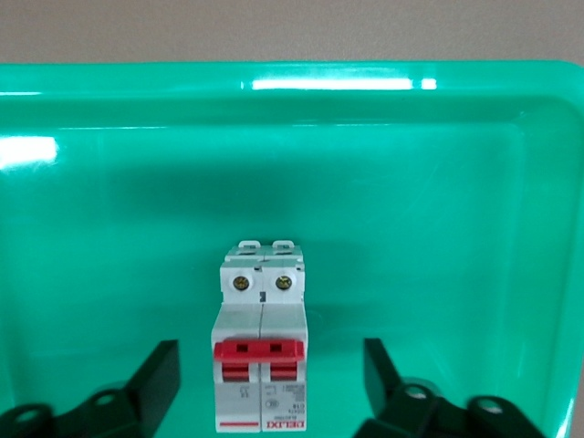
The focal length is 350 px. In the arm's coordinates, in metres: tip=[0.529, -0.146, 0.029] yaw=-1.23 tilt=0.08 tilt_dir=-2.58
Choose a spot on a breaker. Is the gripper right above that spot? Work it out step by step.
Breaker: pixel (261, 350)
Spot straight below the gripper: (270, 349)
Error right in the image ≈ -0.002 m
Error up in the image ≈ 0.019 m
Image right, in the arm's axes = (cos(yaw), sin(yaw)) = (cos(-1.23), sin(-1.23)) = (0.334, -0.942)
Image up, in the arm's axes = (-sin(yaw), cos(yaw)) = (0.942, 0.334)
Move = error right × image right + error up × image up = -0.002 × (0.334, -0.942) + 0.019 × (0.942, 0.334) = (0.017, 0.008) m
Goal = tip + move = (0.529, -0.146) + (0.017, 0.008) = (0.546, -0.138) m
Distance to move = √(0.017² + 0.008²) = 0.019 m
Lined up (within 0.02 m)? 0.019 < 0.02, so yes
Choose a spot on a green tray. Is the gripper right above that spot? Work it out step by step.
Green tray: pixel (293, 78)
Spot straight below the gripper: (270, 349)
Error right in the image ≈ 0.011 m
Error up in the image ≈ 0.119 m
Image right, in the arm's axes = (cos(yaw), sin(yaw)) = (cos(-1.23), sin(-1.23)) = (0.334, -0.942)
Image up, in the arm's axes = (-sin(yaw), cos(yaw)) = (0.942, 0.334)
Move = error right × image right + error up × image up = 0.011 × (0.334, -0.942) + 0.119 × (0.942, 0.334) = (0.116, 0.029) m
Goal = tip + move = (0.529, -0.146) + (0.116, 0.029) = (0.645, -0.117) m
Distance to move = √(0.116² + 0.029²) = 0.120 m
Lined up (within 0.02 m)? 0.120 ≥ 0.02, so no
